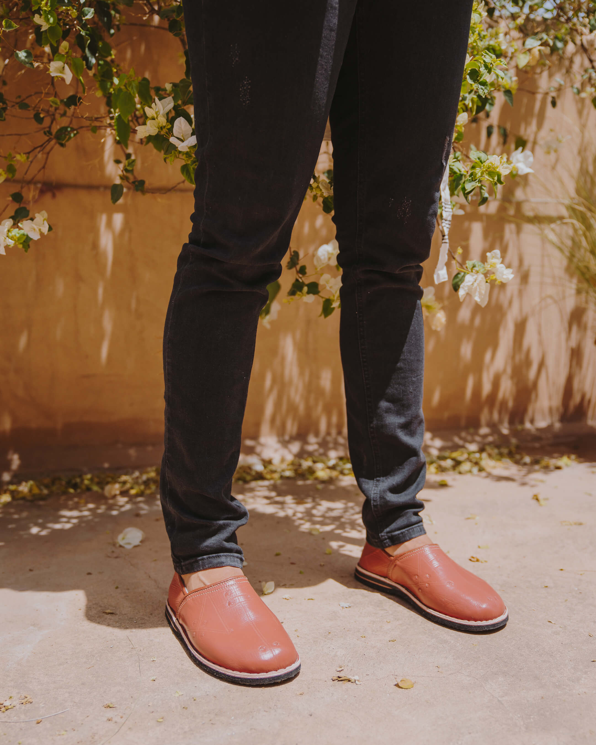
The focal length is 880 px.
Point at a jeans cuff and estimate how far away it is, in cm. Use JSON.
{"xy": [208, 562], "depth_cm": 127.9}
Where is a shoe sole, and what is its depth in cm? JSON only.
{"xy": [424, 609], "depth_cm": 136.9}
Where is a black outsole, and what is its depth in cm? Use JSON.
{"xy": [425, 612], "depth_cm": 136.6}
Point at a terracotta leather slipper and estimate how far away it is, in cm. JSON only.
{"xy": [433, 588], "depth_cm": 136.4}
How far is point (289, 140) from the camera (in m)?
1.181
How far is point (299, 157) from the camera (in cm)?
119.6
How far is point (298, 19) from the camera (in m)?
1.144
